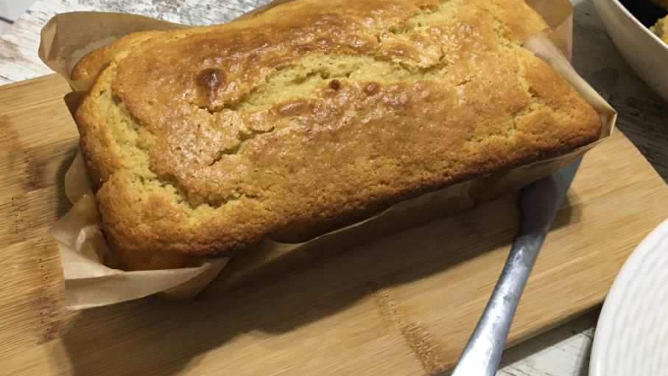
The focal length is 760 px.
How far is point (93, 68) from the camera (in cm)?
36.0
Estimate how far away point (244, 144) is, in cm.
33.2
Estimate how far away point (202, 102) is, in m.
0.34
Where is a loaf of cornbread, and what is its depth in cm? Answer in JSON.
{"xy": [317, 116], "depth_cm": 33.7}
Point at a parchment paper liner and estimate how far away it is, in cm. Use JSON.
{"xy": [401, 217], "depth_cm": 36.3}
